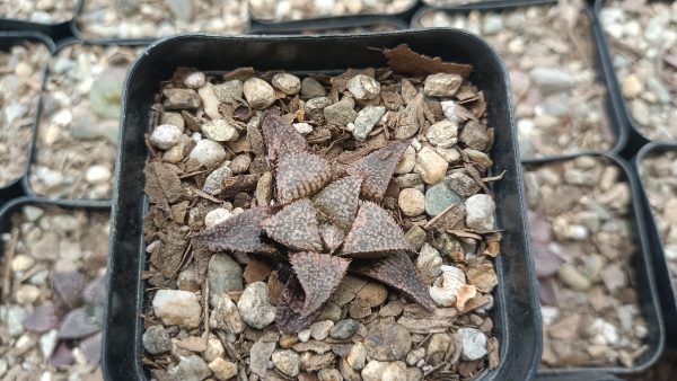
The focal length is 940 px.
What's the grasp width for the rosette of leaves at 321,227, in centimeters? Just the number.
3.9
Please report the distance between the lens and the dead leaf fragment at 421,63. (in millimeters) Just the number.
182
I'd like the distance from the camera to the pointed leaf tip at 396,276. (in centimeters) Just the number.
16.5
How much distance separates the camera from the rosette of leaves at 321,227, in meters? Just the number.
0.165
